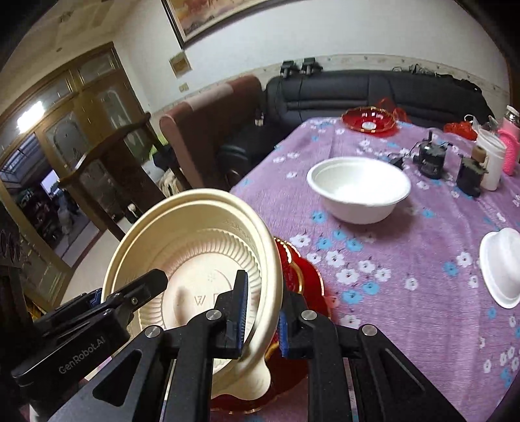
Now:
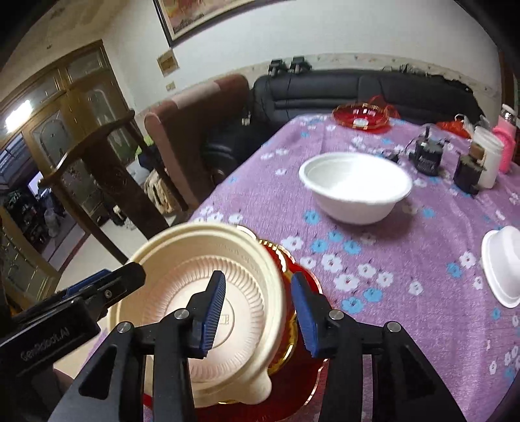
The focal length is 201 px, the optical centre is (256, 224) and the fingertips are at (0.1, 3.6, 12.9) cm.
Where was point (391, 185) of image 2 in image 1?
[392, 189]
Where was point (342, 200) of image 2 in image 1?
[344, 202]
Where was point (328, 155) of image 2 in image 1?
[336, 159]
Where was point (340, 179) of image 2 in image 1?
[344, 183]
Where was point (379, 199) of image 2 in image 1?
[378, 202]
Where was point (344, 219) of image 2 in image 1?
[347, 219]
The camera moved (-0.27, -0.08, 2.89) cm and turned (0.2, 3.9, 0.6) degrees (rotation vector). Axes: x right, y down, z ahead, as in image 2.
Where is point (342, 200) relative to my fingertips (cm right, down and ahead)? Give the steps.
Same point in image 1: (344, 202)
Lens distortion: too large to triangulate
Estimated depth ~ 18.9 cm
Right of the camera ~ 8.7 cm
Down from the camera ~ -2.5 cm
From the fingertips = (right, down, depth) - fingertips = (8.7, -2.5, 18.9) - (0.1, 3.6, 12.9) = (8.6, -6.1, 6.0) cm
Would closing now pinch that exact spot? no
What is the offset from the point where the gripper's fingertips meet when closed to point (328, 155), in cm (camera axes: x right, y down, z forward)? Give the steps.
Same point in image 1: (336, 159)
Lens distortion: small
Corrected for the turn = (336, 159) rotated by (-0.2, -3.9, -0.6) degrees = (320, 161)
Shift in x = 320 - 328 = -8 px, too small to triangulate
Estimated depth ~ 28.3 cm
Right of the camera ~ 11.2 cm
Down from the camera ~ -10.8 cm
From the fingertips = (right, down, depth) - fingertips = (11.2, -10.8, 28.3) - (0.1, 3.6, 12.9) = (11.1, -14.4, 15.4) cm
Would closing now pinch that exact spot? no
